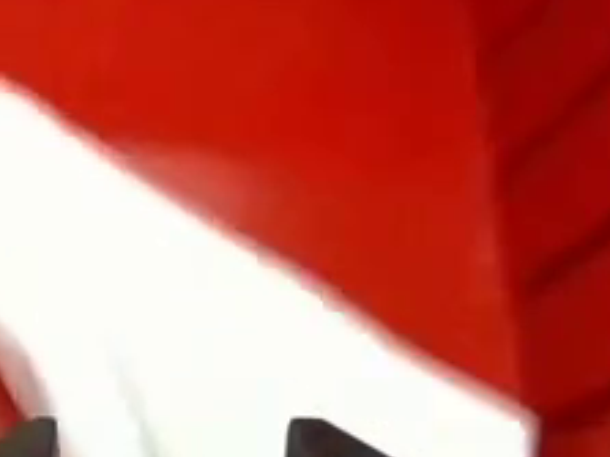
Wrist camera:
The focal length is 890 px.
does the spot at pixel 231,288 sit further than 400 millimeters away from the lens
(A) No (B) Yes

A

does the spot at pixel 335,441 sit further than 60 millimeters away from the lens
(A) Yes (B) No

A

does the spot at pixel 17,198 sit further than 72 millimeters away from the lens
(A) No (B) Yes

B

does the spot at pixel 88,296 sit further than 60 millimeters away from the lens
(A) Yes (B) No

A

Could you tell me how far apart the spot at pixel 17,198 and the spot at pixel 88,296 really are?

2.3 centimeters

